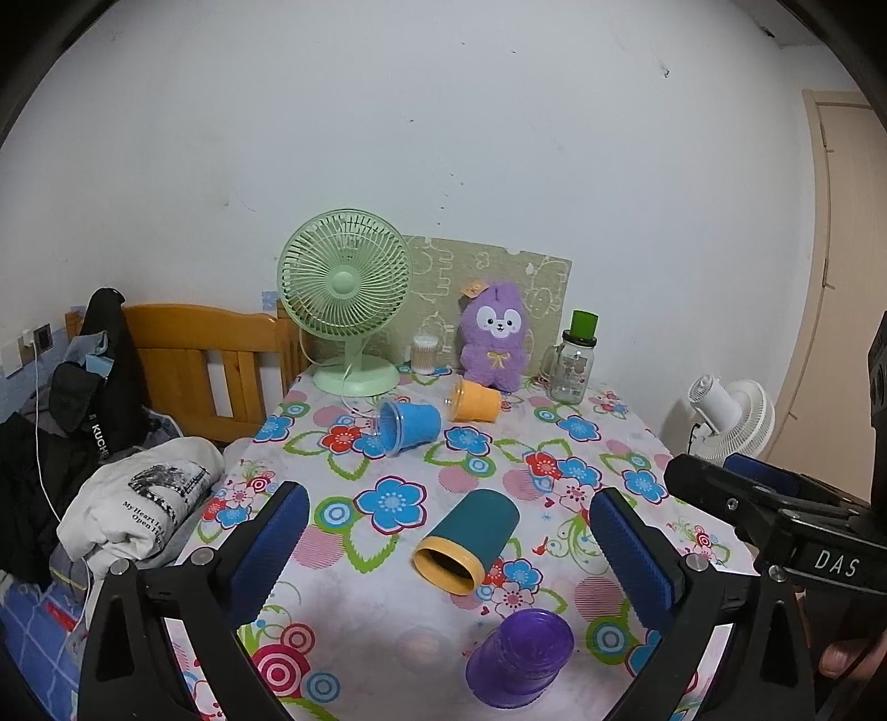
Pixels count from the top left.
Of the translucent purple plastic cup located at column 518, row 656 and the wooden headboard located at column 204, row 361, the one sitting further away is the wooden headboard.
The breadth of the orange cup located at column 476, row 400 is about 9 centimetres.
The blue cup located at column 408, row 425 is roughly 9 centimetres across.
Looking at the orange cup located at column 476, row 400 and the flower-patterned tabletop located at column 387, row 620, the camera sits closer to the flower-patterned tabletop.
